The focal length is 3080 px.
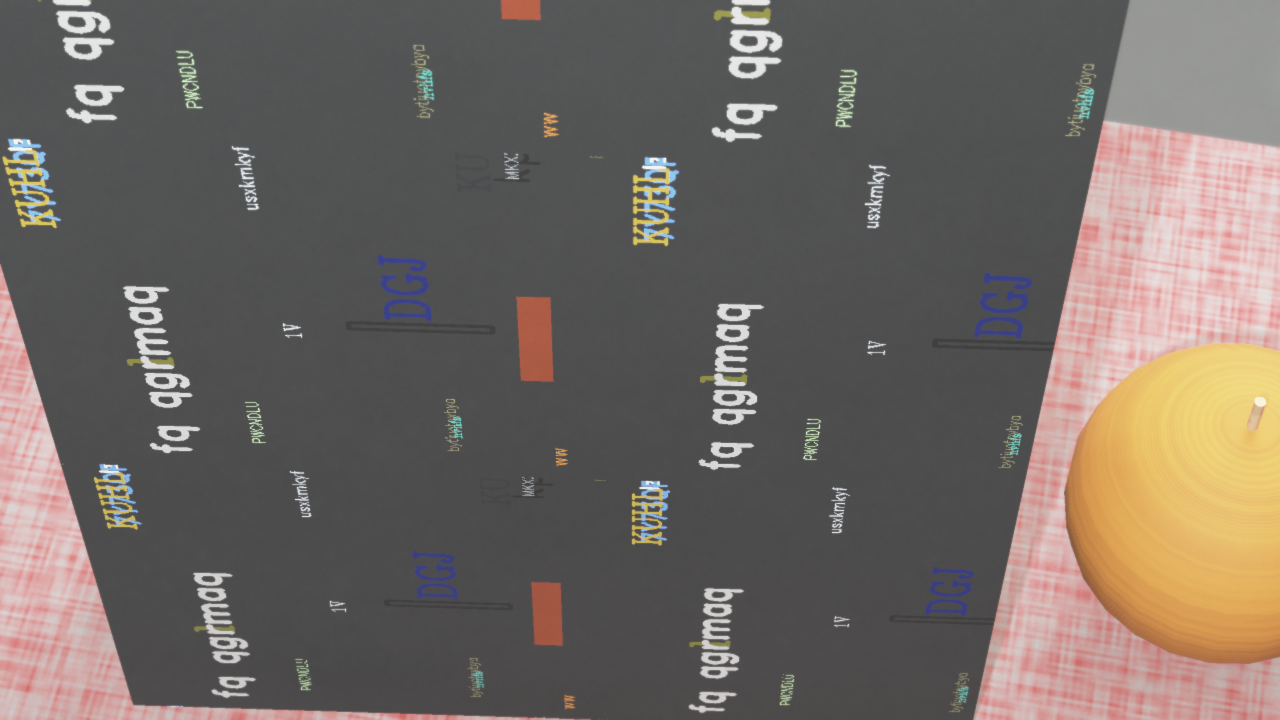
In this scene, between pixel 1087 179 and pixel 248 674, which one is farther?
pixel 248 674

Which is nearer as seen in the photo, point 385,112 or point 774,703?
point 385,112

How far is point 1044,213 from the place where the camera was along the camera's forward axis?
0.542m

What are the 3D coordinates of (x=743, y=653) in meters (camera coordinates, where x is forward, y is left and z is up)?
(0.687, -0.023, -0.066)

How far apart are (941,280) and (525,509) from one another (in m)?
0.118

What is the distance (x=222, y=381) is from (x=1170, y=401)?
0.221 meters

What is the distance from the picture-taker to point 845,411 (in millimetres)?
599

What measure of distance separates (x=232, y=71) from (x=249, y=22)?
0.014 m

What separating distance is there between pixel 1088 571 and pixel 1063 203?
0.185 m

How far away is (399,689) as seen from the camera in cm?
70.8

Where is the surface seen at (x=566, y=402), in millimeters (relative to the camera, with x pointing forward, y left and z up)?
(600, 14, -8)

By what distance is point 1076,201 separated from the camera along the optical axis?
1.766ft

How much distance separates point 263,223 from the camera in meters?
0.552

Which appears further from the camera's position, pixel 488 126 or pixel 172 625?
pixel 172 625

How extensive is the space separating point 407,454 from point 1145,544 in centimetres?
17.3

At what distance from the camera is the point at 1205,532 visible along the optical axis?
2.221 ft

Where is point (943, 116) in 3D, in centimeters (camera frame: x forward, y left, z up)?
(51.9, -5.1, 4.1)

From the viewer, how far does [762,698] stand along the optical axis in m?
0.706

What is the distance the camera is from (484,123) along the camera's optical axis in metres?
0.525

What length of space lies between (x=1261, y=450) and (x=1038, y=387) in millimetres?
109

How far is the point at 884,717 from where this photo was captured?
71.2cm
